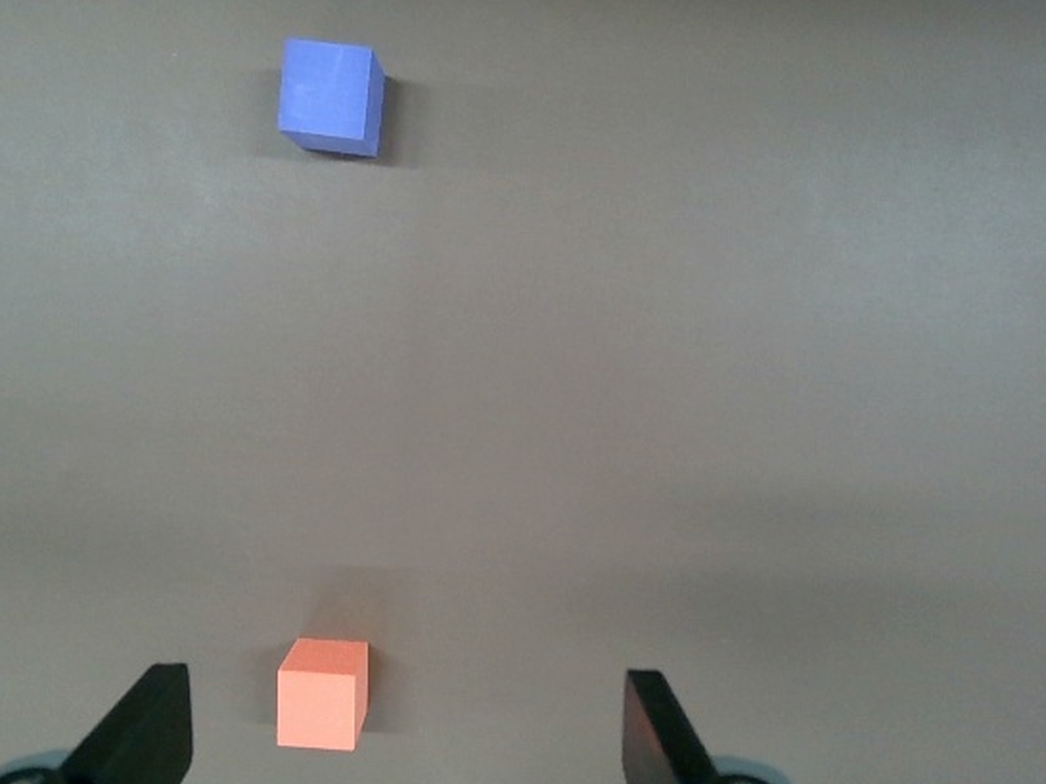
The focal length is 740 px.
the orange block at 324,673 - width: 67 mm
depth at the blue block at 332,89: 503 mm
